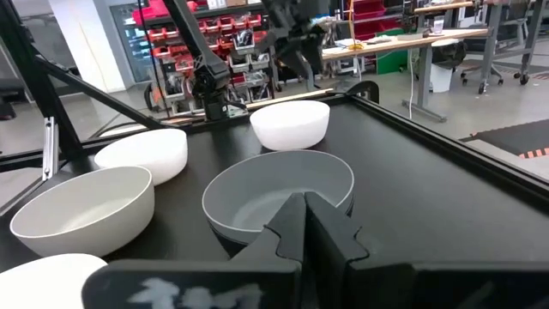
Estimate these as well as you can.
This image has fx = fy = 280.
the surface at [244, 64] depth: 2165mm
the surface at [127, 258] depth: 330mm
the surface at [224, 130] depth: 701mm
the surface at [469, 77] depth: 3535mm
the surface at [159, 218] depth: 396mm
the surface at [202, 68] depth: 659mm
